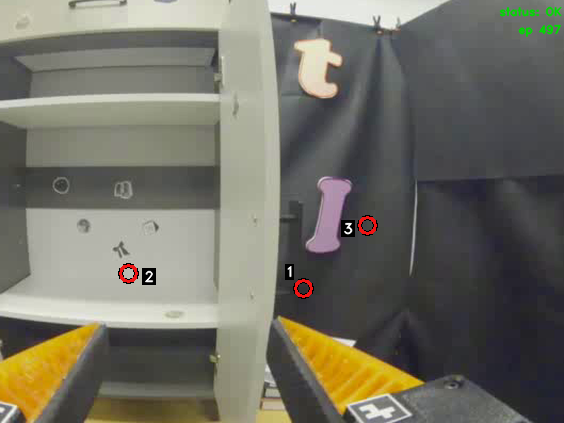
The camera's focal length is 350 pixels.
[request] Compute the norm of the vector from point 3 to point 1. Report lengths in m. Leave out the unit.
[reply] 0.348
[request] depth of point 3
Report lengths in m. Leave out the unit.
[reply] 1.244
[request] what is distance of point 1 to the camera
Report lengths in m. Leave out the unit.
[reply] 1.203
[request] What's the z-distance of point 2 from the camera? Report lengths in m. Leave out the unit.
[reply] 0.782
